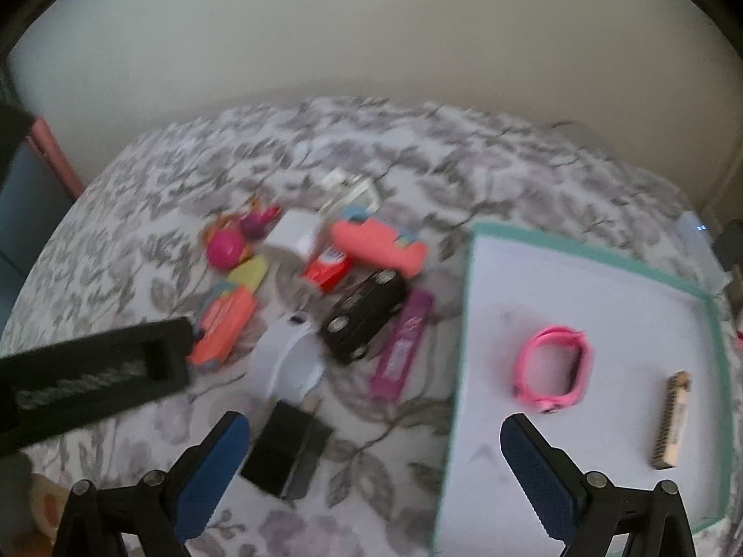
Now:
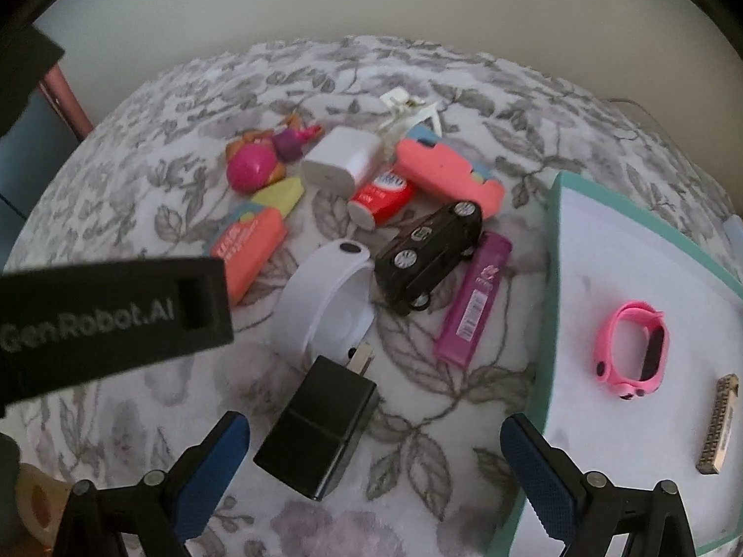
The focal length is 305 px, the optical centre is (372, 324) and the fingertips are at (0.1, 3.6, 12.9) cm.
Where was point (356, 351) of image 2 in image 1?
[308, 395]
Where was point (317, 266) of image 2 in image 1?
[275, 334]
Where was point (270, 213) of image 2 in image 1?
[242, 290]
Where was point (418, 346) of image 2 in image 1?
[359, 386]
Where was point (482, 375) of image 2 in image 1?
[411, 405]
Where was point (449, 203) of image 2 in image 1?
[377, 270]
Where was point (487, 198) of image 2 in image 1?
[410, 260]
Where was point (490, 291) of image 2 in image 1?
[414, 338]
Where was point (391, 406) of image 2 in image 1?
[340, 434]
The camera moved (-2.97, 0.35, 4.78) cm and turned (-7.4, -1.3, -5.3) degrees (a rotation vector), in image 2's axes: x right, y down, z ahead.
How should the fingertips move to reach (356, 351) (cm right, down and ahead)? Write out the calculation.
Match in image 1: (308, 395)
Lens distortion: small
Corrected for the turn = (308, 395) rotated by (7.4, 1.3, 5.3) degrees = (312, 349)
Parallax in x = 312 - 356 = -44 px
Pixels from centre = 312 - 372 = -60 px
Depth = (focal length * move right - pixels from centre * move ahead) / parallax = (305 * (-2.97) - (-60) * 4.78) / (-44) = (-905.85 - (-286.8)) / (-44) = -619.05 / (-44) = 14.1 cm
Right of the camera = (x - centre x) * depth / focal length = (356 - 372) * 14.1 / 305 = -0.7 cm
Down from the camera = (y - centre y) * depth / focal length = (351 - 324) * 14.1 / 305 = 1.2 cm
Offset = (right, down, depth) - fingertips = (-0.7, 1.2, 14.1) - (0.1, 3.6, 12.9) = (-0.8, -2.4, 1.2) cm
If I closed now, would that point be between the fingertips? no
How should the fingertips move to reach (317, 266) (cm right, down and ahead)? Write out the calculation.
Match in image 1: (275, 334)
Lens distortion: too large to triangulate
Estimated depth: about 12.0 cm
Right of the camera = (x - centre x) * depth / focal length = (317 - 372) * 12.0 / 305 = -2.2 cm
Down from the camera = (y - centre y) * depth / focal length = (266 - 324) * 12.0 / 305 = -2.3 cm
Offset = (right, down, depth) - fingertips = (-2.2, -2.3, 12.0) - (0.1, 3.6, 12.9) = (-2.3, -5.9, -0.9) cm
If I closed now, would that point be between the fingertips? no
